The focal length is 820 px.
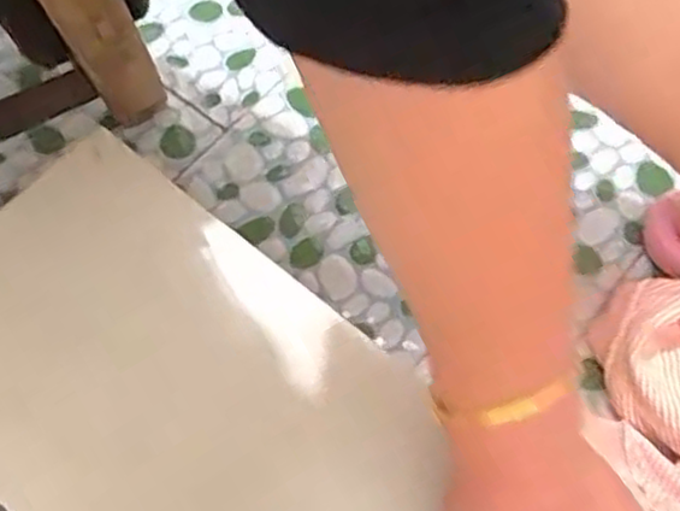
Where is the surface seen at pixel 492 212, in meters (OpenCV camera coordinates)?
(0.050, -0.014, 0.268)

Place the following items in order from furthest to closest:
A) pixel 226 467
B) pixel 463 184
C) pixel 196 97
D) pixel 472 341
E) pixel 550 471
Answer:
pixel 196 97
pixel 226 467
pixel 550 471
pixel 472 341
pixel 463 184

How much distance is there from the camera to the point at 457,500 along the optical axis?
353mm

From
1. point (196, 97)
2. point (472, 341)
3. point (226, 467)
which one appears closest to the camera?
point (472, 341)

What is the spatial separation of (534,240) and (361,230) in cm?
33.4

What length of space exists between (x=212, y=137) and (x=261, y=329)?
0.250 meters

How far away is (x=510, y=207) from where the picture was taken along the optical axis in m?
0.266

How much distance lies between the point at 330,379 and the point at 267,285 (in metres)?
0.063

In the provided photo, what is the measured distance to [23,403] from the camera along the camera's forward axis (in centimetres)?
39.0

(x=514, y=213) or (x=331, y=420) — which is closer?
(x=514, y=213)

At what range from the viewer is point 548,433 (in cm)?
33.4

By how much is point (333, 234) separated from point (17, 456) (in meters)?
0.283

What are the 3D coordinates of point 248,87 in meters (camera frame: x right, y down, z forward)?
(-0.074, -0.135, 0.655)

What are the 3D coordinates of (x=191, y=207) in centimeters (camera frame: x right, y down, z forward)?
(-8.5, -2.7, 46.3)

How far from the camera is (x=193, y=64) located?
2.172 feet

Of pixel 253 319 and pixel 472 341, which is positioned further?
pixel 253 319

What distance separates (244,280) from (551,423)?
0.184m

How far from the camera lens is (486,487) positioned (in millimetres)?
346

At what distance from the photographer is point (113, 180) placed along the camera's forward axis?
465 millimetres

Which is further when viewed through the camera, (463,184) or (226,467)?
(226,467)

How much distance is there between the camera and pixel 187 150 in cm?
63.8

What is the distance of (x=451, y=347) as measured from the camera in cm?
30.1
